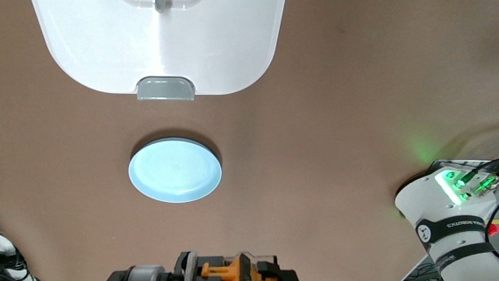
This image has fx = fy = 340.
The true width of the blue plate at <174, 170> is 0.187 meters.
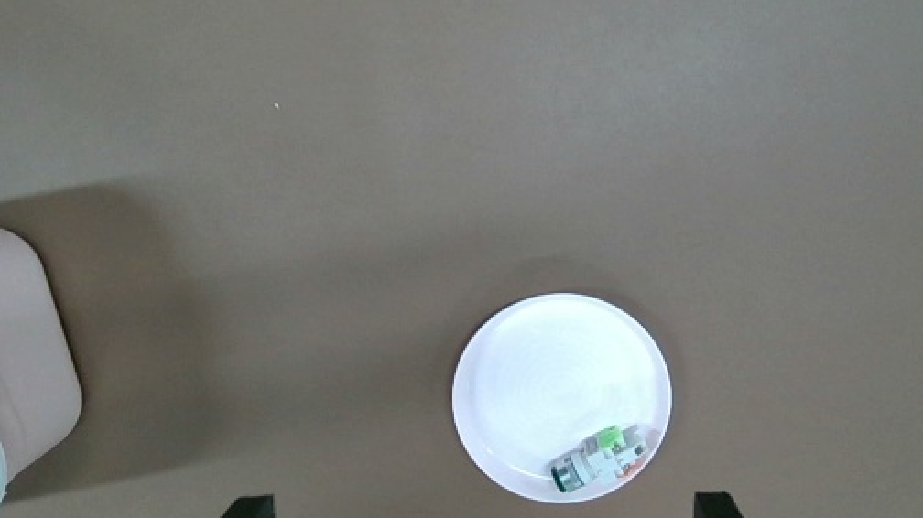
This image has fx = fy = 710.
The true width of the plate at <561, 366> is 0.185 meters.
